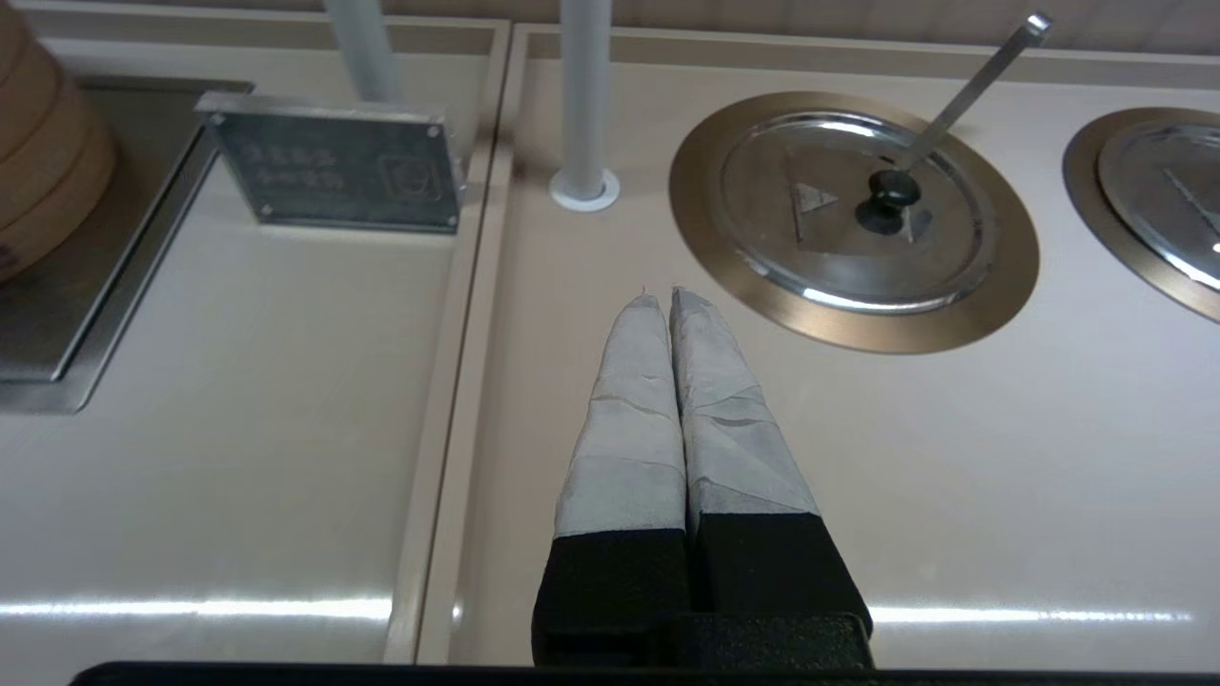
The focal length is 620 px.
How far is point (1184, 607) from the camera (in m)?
0.345
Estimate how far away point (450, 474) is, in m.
0.360
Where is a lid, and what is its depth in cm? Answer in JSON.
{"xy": [782, 158], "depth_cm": 55.5}
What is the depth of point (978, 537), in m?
0.364
